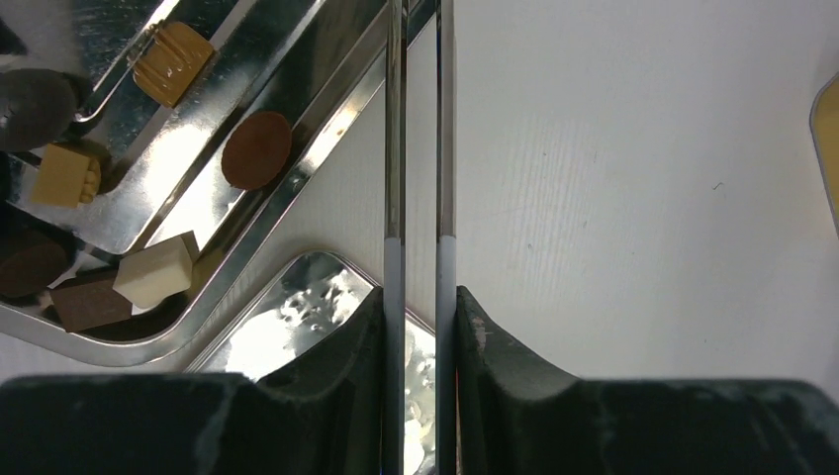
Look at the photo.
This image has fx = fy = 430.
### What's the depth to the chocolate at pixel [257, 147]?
18 centimeters, roughly.

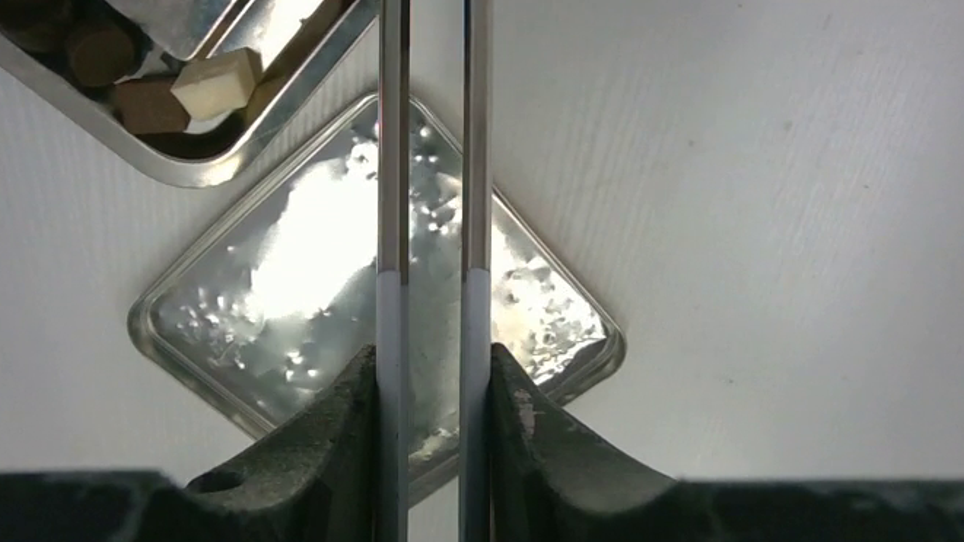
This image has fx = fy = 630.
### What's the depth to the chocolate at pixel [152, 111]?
25 centimeters, roughly.

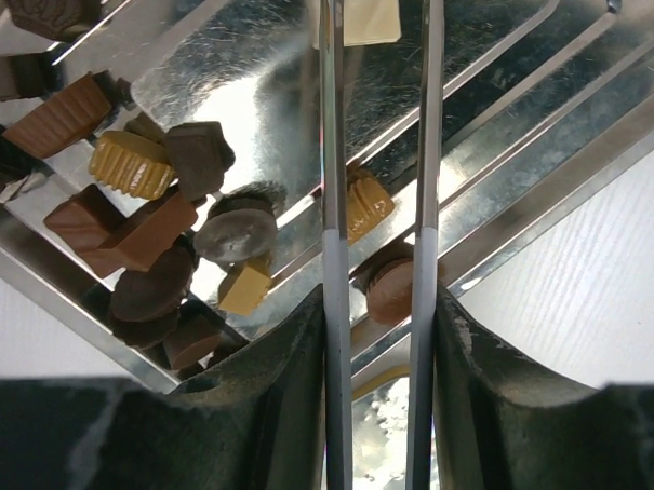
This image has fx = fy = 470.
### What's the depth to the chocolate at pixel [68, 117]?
17 centimeters, roughly.

